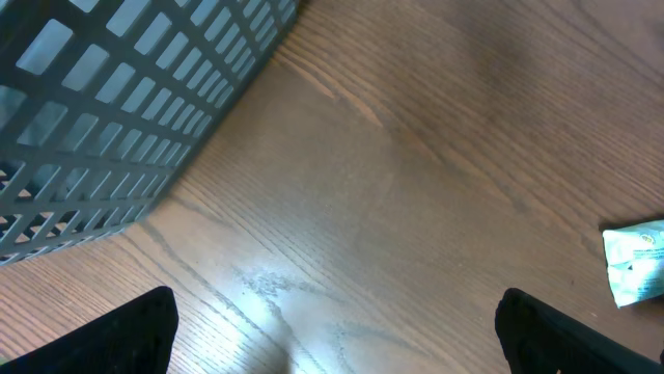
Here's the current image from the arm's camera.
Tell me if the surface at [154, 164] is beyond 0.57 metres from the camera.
no
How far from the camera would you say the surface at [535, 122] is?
0.364 metres
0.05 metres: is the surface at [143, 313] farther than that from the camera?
yes
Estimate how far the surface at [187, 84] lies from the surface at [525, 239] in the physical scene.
0.359 metres
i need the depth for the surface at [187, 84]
0.255 metres
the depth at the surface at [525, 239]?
0.359 metres
